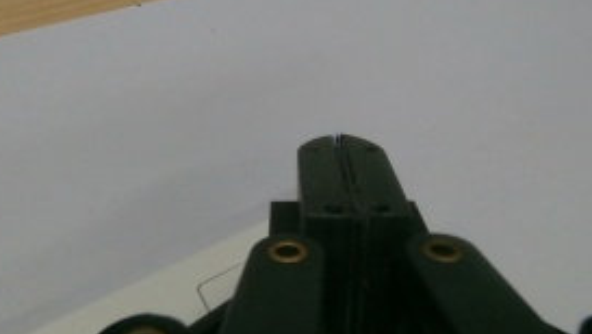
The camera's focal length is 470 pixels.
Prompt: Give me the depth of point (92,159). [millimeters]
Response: I'd say 172 millimeters.

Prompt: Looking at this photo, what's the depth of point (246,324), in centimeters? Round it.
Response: Its depth is about 6 centimeters.

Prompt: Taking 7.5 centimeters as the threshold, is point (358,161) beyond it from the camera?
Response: Yep.

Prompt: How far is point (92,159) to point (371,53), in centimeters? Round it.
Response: Close to 13 centimeters.

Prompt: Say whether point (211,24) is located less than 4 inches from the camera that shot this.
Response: Nope.

